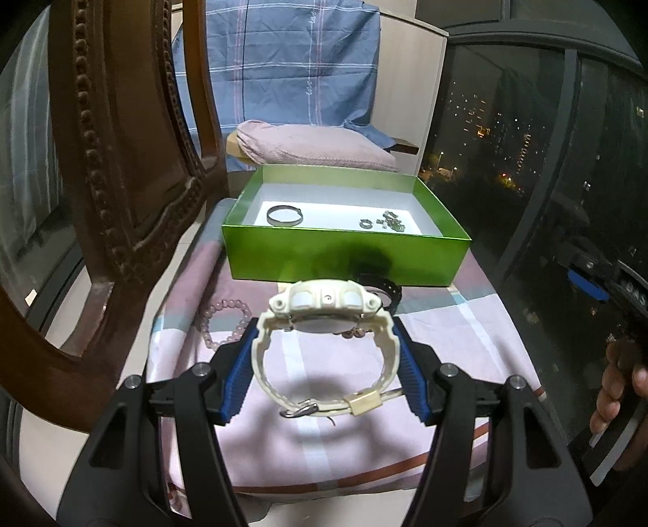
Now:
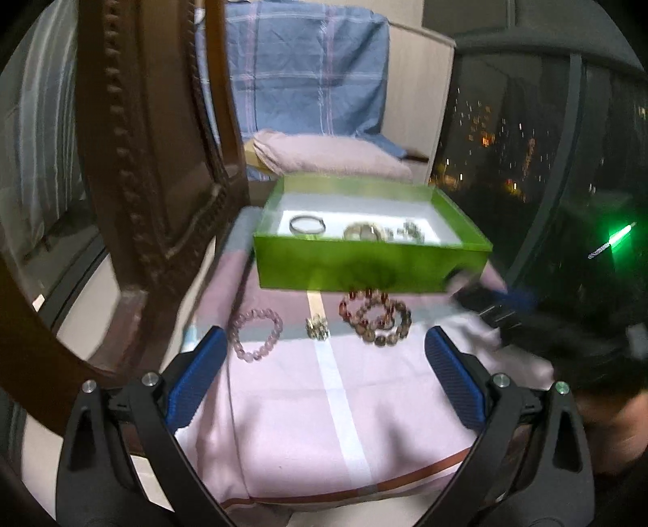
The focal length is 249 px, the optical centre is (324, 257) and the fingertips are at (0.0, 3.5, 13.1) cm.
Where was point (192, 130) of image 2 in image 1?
[164, 125]
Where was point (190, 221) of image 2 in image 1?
[161, 214]
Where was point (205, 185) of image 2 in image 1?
[178, 179]
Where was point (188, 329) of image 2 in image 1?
[157, 319]
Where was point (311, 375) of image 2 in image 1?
[276, 366]
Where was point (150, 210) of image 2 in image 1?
[118, 206]
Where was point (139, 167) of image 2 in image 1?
[107, 165]
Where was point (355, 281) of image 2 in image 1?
[331, 271]
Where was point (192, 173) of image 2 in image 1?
[163, 167]
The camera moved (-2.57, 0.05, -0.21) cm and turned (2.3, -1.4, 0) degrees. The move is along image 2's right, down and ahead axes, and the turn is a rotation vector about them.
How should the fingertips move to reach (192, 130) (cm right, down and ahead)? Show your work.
Match in image 1: (164, 125)
Lens distortion: too large to triangulate
Depth ≈ 19.8 cm
Right of the camera ≈ -13.1 cm
Down from the camera ≈ -12.6 cm
Offset = (right, down, depth) − fingertips = (-13.1, -12.6, 19.8) − (0.0, 3.5, 13.1) = (-13.1, -16.1, 6.7) cm
Would closing now pinch that exact spot? no
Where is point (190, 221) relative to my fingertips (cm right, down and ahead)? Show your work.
Match in image 1: (161, 214)
Lens distortion: too large to triangulate
Depth ≈ 20.1 cm
Right of the camera ≈ -12.1 cm
Down from the camera ≈ -3.2 cm
Offset = (right, down, depth) − fingertips = (-12.1, -3.2, 20.1) − (0.0, 3.5, 13.1) = (-12.1, -6.7, 7.0) cm
Would closing now pinch that exact spot? no
